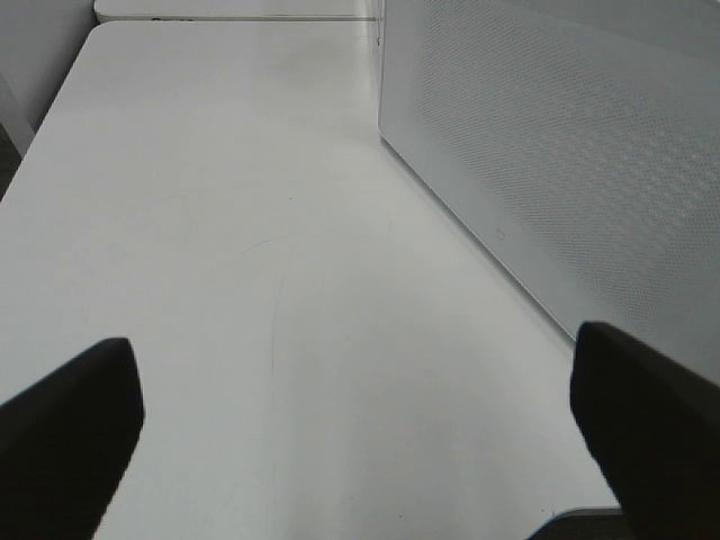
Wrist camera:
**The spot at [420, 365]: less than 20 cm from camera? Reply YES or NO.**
NO

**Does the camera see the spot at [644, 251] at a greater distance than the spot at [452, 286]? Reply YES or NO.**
NO

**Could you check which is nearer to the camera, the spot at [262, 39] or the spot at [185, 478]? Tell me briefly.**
The closer one is the spot at [185, 478].

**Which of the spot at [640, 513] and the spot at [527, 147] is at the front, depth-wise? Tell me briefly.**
The spot at [640, 513] is closer.

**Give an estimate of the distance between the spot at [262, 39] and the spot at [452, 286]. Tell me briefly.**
Straight line: 41.1 cm.

